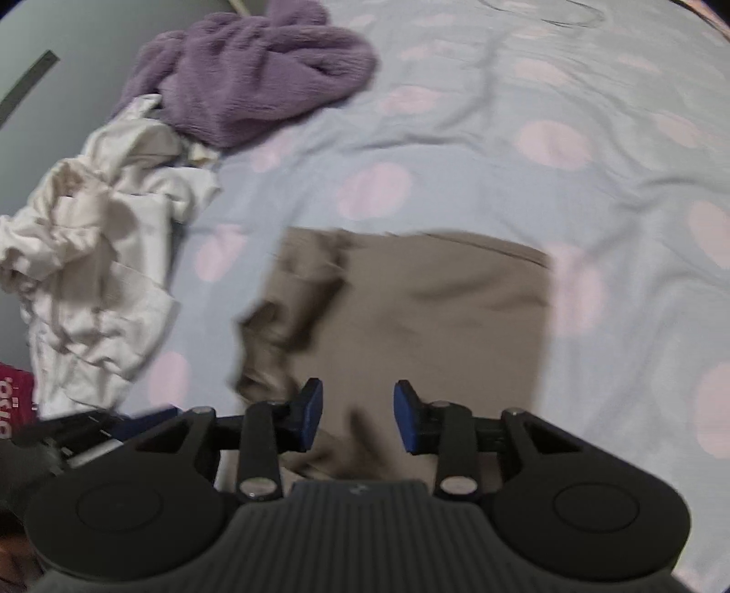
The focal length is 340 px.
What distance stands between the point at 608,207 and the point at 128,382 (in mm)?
525

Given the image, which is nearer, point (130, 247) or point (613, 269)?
point (613, 269)

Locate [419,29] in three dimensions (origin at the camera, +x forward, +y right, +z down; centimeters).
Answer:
(44.4, 10.3, -48.3)

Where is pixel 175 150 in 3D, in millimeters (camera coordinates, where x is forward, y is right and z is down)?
(408, -265, -228)

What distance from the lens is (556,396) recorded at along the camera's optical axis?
0.611ft

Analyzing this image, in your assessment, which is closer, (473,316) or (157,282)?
(473,316)

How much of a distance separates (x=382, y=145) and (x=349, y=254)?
143mm

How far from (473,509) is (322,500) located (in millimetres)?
27

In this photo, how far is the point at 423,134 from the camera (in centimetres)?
31.4

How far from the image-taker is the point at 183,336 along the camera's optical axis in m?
0.327

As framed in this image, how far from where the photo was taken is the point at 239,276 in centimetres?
32.6

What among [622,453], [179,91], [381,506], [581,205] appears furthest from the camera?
[179,91]

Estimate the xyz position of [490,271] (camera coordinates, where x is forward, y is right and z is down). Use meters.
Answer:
(0.218, 0.088, -0.025)

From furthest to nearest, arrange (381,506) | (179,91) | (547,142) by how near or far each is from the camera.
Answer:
(179,91) → (547,142) → (381,506)

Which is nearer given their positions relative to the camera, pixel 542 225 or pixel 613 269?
pixel 613 269

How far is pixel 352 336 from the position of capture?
0.802ft

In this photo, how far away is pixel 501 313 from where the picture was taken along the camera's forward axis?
21.6cm

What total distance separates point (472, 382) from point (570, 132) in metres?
0.268

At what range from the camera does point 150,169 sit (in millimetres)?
387

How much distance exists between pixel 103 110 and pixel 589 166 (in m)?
1.742

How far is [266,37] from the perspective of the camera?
15.40 inches

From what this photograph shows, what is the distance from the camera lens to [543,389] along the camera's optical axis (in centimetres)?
19.1

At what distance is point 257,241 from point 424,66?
0.330 m
